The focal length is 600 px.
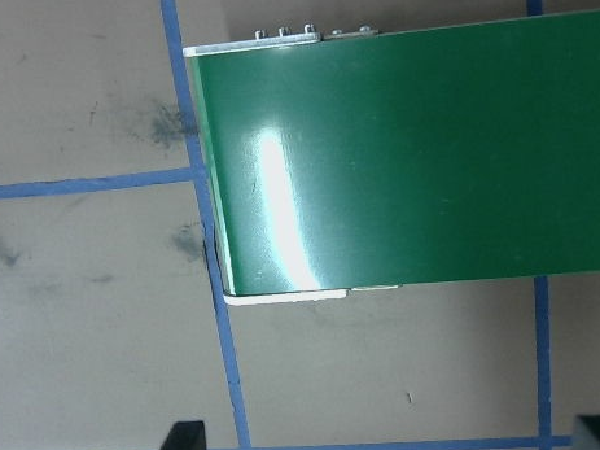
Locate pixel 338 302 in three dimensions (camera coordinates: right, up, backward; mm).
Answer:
(30, -59, -456)

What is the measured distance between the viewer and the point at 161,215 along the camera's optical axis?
1.506ft

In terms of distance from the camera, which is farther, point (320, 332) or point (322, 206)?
point (320, 332)

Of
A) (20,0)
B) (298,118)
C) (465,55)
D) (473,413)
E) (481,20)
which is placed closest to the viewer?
(465,55)

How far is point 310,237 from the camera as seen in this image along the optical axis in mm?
370

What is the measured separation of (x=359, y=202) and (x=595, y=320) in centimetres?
21.1

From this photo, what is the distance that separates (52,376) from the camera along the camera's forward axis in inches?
20.23

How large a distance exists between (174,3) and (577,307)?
35.9 cm

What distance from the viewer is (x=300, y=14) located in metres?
0.403

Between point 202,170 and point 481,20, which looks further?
point 202,170

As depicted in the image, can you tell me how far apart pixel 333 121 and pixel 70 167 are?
0.725 ft

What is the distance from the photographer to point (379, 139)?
1.145 feet

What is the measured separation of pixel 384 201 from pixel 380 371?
6.63 inches

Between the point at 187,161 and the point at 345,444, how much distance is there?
258 mm

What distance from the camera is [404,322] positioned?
452 mm

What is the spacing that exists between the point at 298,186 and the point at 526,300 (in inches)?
7.79

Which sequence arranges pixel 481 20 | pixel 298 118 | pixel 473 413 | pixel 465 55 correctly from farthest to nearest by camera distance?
1. pixel 473 413
2. pixel 481 20
3. pixel 298 118
4. pixel 465 55

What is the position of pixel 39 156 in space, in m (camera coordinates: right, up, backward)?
(-0.194, 0.052, -0.461)

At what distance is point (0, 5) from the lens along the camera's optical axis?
17.10 inches

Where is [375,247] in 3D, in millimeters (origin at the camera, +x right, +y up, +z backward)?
(46, -14, -366)

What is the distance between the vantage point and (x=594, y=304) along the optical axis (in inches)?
16.75

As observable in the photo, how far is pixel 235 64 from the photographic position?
349 mm

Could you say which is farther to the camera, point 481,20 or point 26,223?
point 26,223
